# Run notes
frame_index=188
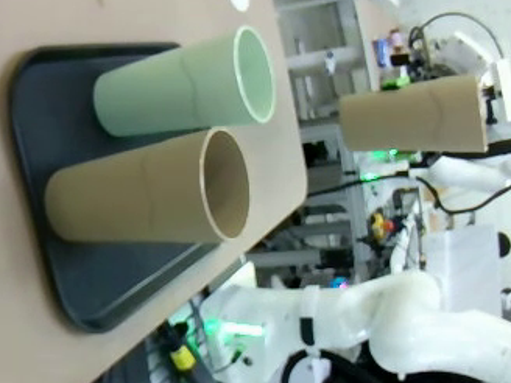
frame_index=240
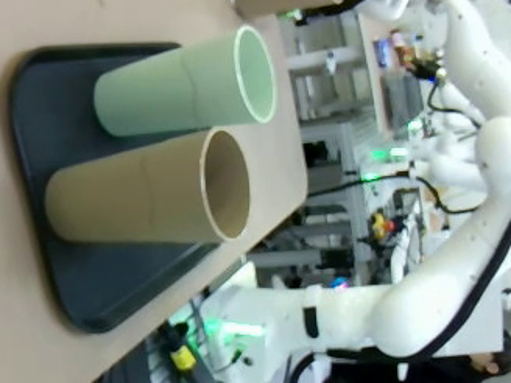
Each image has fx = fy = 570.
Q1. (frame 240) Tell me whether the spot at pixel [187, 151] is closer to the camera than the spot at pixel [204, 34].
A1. Yes

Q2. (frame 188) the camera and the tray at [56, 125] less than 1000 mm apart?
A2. Yes

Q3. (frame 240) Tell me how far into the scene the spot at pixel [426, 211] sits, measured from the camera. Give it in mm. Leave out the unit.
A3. 2691

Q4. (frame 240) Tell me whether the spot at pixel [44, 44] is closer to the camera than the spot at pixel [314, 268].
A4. Yes

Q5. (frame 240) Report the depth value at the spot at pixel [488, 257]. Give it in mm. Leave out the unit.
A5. 874

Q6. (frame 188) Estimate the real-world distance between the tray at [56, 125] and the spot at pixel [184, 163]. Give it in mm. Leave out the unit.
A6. 158

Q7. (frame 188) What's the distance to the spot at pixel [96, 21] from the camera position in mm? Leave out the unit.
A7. 555

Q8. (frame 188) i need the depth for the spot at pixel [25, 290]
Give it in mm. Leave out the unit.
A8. 425

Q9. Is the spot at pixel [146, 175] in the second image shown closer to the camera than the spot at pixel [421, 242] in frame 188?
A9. Yes

